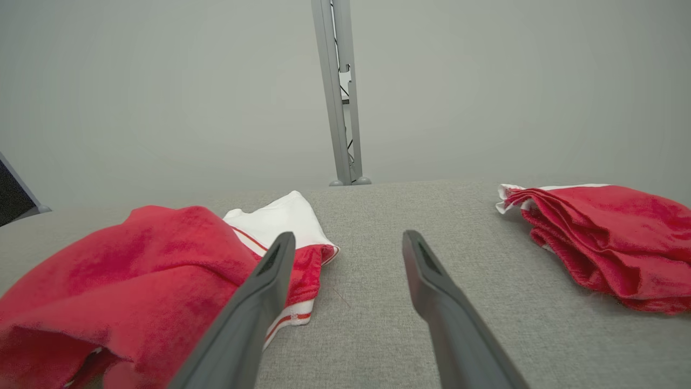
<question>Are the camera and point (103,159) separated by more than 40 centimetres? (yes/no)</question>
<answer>Yes</answer>
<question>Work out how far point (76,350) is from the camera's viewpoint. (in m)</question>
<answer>The depth is 0.12 metres.</answer>
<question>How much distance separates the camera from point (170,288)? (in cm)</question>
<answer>Roughly 13 centimetres.</answer>
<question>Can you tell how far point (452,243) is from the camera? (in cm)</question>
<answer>About 24 centimetres.</answer>
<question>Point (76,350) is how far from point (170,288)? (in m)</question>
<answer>Just about 0.05 metres.</answer>
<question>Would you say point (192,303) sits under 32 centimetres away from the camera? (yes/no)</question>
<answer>Yes</answer>
